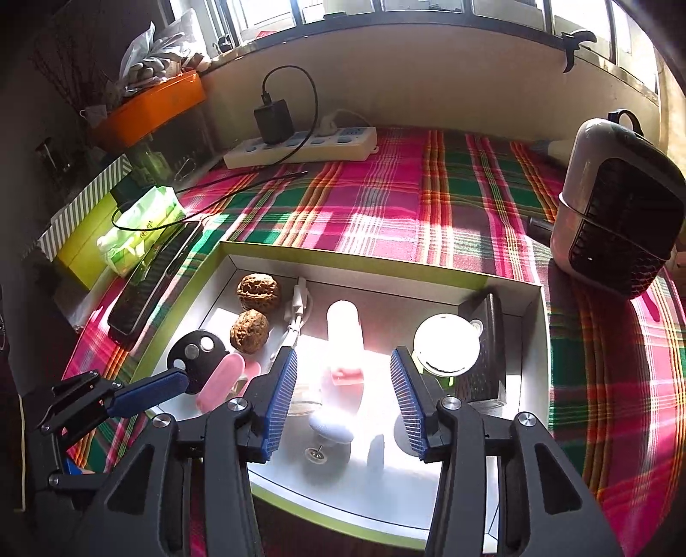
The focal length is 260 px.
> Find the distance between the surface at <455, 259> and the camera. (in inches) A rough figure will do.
Its depth is about 8 in.
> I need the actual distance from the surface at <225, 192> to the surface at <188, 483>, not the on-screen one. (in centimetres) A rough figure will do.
roughly 37 cm
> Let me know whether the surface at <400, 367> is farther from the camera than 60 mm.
yes
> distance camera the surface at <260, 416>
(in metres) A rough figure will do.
Roughly 0.07 m from the viewpoint.
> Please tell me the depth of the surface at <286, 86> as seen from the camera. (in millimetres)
Looks like 370 mm.
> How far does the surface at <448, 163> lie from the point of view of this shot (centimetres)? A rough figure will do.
Roughly 29 cm.
